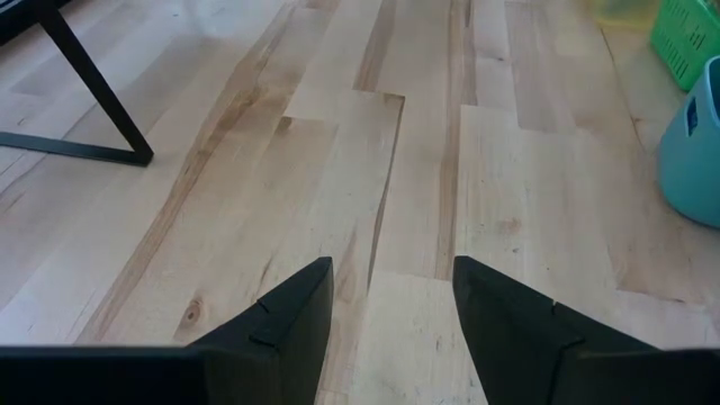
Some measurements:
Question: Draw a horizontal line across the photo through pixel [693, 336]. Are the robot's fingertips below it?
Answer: No

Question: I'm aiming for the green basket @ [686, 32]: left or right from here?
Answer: Right

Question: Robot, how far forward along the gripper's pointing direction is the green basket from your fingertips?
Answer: 0.229 m

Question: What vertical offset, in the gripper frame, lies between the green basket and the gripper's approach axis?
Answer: Up: 0.088 m

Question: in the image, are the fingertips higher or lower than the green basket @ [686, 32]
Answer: Lower

